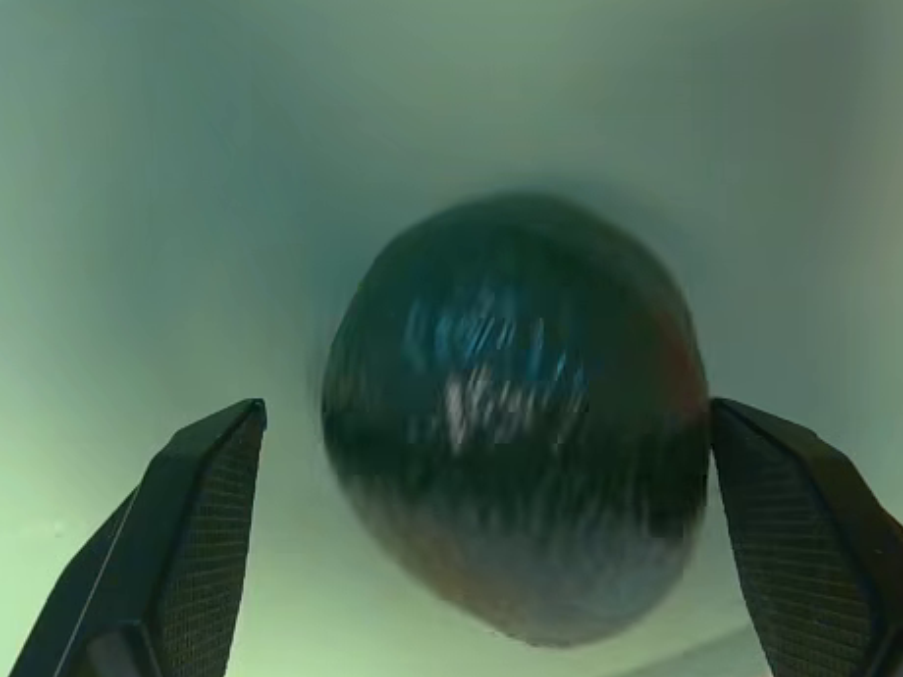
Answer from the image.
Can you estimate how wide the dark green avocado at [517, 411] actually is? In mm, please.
63 mm
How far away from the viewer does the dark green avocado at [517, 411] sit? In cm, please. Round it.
11 cm
